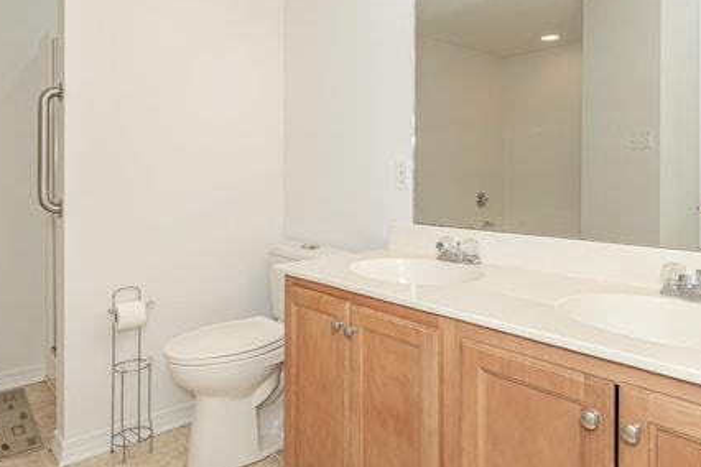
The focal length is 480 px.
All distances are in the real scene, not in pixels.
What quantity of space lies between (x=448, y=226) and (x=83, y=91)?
157 cm

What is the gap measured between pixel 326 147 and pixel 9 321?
6.80 feet

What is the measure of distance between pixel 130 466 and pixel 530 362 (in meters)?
1.77

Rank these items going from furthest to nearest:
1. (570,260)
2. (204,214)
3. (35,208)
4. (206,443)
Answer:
(35,208) > (204,214) > (206,443) > (570,260)

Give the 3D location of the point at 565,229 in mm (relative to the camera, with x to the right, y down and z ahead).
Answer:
(676, -16, 1489)

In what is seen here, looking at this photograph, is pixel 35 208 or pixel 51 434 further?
pixel 35 208

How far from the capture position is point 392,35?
196 cm

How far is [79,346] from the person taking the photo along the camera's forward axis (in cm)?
207

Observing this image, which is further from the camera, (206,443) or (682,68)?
(206,443)

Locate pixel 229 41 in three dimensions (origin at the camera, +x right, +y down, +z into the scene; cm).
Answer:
(-60, -96, 238)

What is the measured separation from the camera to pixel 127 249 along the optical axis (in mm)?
2157

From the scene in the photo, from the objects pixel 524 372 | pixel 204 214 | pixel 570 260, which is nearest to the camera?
pixel 524 372

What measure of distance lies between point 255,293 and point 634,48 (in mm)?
2010

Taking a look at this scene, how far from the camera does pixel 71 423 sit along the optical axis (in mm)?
2071

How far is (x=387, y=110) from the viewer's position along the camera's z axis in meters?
2.02

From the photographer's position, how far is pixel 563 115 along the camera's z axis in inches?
59.0

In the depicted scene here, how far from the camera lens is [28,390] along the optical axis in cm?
278

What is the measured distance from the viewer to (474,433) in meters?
1.08

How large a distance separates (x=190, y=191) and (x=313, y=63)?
34.3 inches

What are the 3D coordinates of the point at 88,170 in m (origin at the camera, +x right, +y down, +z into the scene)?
(-1.08, -0.27, 2.02)

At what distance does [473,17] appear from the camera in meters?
1.71

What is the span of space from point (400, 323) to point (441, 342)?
0.43 feet

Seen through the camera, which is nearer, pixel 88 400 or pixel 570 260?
pixel 570 260
